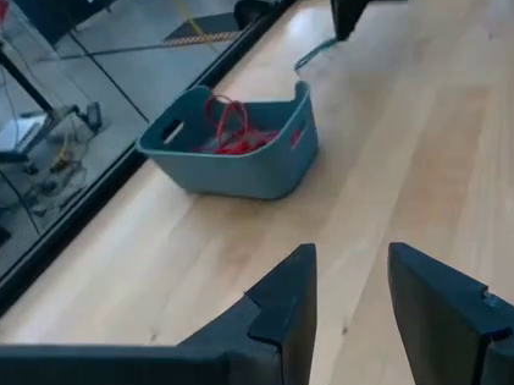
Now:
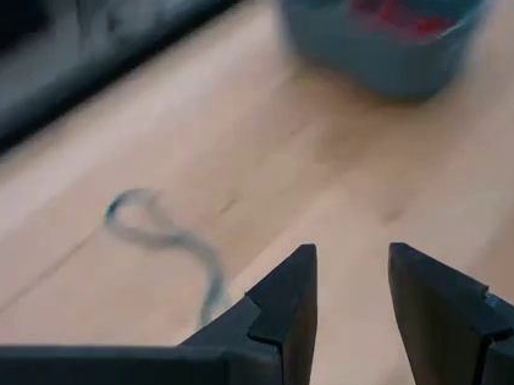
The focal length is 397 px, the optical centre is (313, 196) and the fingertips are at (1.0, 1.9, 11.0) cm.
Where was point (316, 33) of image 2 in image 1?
[194, 171]
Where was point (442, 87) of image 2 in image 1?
[301, 179]
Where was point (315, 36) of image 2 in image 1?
[194, 173]
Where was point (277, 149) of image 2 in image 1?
[189, 270]
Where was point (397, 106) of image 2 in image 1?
[273, 204]
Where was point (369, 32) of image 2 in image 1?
[231, 156]
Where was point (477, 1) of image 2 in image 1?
[303, 103]
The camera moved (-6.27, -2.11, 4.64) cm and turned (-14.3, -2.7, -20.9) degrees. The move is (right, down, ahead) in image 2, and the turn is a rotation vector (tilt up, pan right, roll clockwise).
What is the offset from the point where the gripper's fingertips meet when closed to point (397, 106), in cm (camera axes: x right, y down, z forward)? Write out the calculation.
Same point in image 1: (273, 204)
Lens distortion: small
Corrected for the turn = (273, 204) rotated by (14.3, 2.7, 20.9) degrees = (309, 94)
Shift in x = 309 − 397 = -88 px
Pixels from centre = 309 − 313 = -4 px
Depth = (focal length × move right − pixels from centre × move ahead) / shift = (397 × (-6.27) − (-4) × 4.64) / (-88) = (-2489.19 − (-18.56)) / (-88) = -2470.63 / (-88) = 28.1 cm
Right of the camera = (x − centre x) × depth / focal length = (397 − 313) × 28.1 / 397 = 5.9 cm
Down from the camera = (y − centre y) × depth / focal length = (106 − 196) × 28.1 / 397 = -6.4 cm
From the fingertips = (right, down, depth) − fingertips = (5.9, -6.4, 28.1) − (1.0, 1.9, 11.0) = (4.9, -8.3, 17.1) cm
Is that point where the fingertips would close? no
